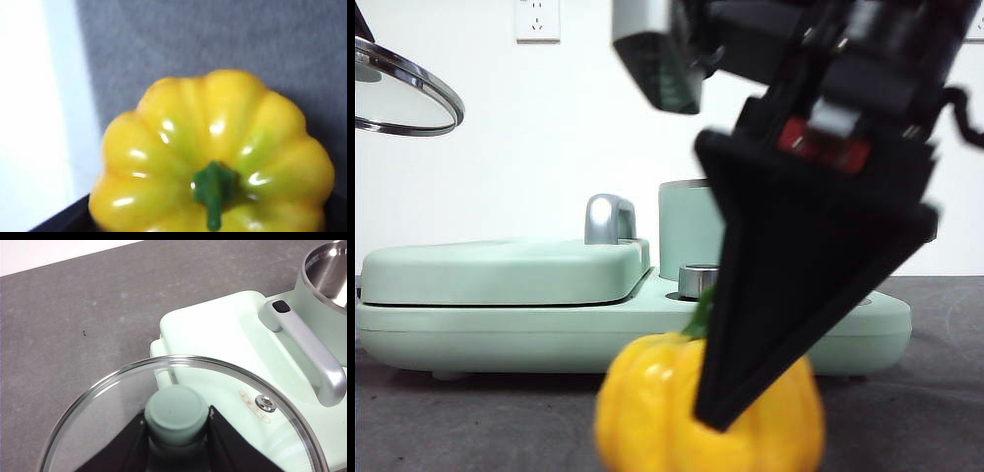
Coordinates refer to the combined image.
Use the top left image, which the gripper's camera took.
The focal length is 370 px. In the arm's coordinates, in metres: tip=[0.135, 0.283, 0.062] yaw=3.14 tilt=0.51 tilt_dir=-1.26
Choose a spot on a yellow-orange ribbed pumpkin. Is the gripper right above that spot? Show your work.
Yellow-orange ribbed pumpkin: at (210, 192)
Spot straight below the gripper: (211, 204)
Gap right in the picture: about 0.003 m
Gap up in the picture: about 0.007 m
Picture right, in the arm's axes = (cos(yaw), sin(yaw)) = (cos(3.14), sin(3.14)) = (-1.000, 0.002)
Picture up, in the arm's axes = (-sin(yaw), cos(yaw)) = (-0.002, -1.000)
Move = gap right * picture right + gap up * picture up = 0.003 * (-1.000, 0.002) + 0.007 * (-0.002, -1.000) = (-0.003, -0.007) m
Target = tip + move = (0.135, 0.283) + (-0.003, -0.007) = (0.132, 0.276) m
Length of the move = sqrt((-0.003)^2 + (-0.007)^2) = 0.008 m
Lined up (within 0.02 m)? 0.008 < 0.02, so yes
